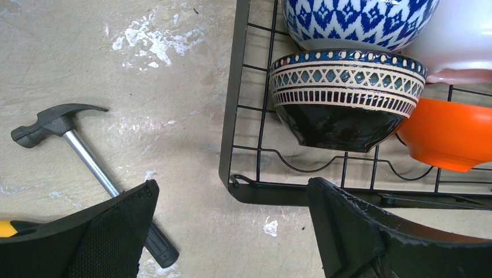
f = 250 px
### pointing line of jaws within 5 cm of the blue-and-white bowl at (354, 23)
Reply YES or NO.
NO

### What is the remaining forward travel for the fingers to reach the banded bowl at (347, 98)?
Looks like 3.8 cm.

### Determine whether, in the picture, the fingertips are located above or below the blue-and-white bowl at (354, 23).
The fingertips appear below the blue-and-white bowl at (354, 23) in the picture.

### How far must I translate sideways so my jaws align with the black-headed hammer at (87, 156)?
12.5 cm left, approximately.

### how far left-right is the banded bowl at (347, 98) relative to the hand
6.6 cm right.

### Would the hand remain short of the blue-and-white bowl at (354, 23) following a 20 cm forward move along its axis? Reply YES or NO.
NO

